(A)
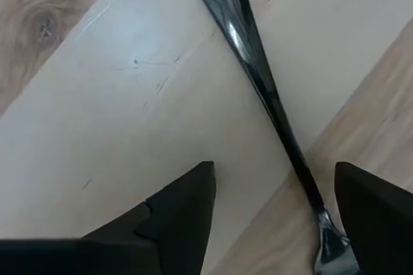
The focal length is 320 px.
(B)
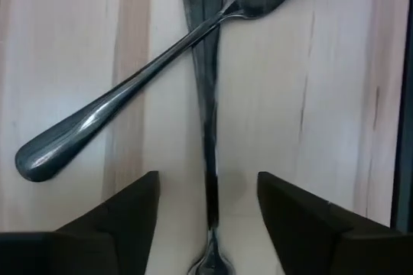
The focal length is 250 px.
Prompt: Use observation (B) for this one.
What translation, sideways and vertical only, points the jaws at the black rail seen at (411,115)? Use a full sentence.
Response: The horizontal and vertical correction to target the black rail seen at (411,115) is 9.9 cm right and 2.6 cm up.

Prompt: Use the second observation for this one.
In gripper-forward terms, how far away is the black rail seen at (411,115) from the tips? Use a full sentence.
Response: Along the tool axis, the black rail seen at (411,115) sits beyond the tool tip by 1.9 cm.

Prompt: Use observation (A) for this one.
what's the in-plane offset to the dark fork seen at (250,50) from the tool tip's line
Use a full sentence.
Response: To center the dark fork seen at (250,50) on the tool axis, the gripper moves 0.8 cm left and 4.3 cm up.

